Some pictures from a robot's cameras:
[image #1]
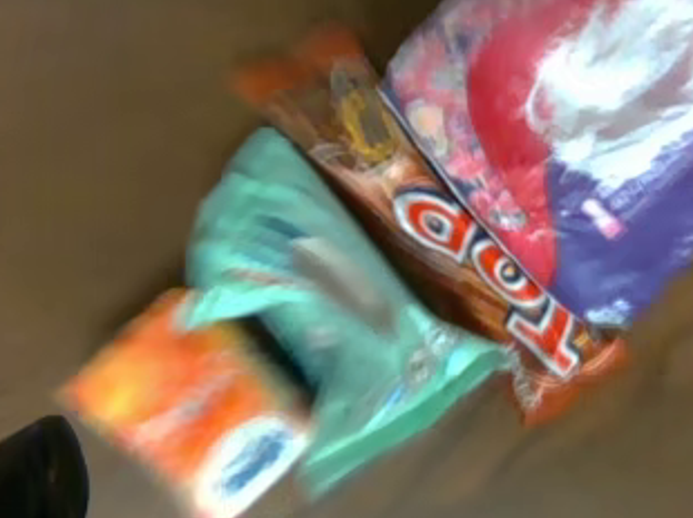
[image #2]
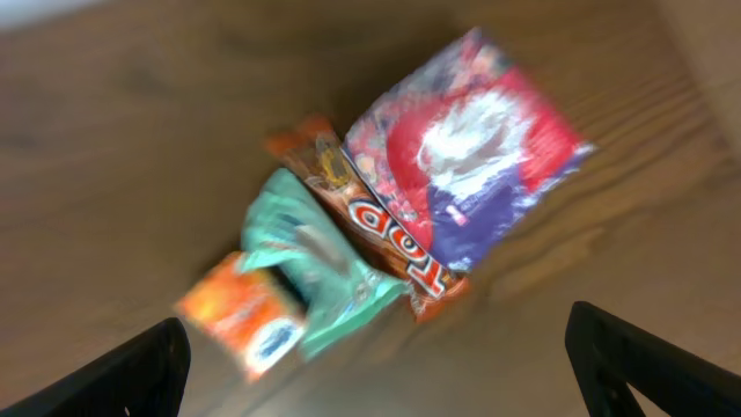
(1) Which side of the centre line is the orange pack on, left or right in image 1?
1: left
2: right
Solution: 1
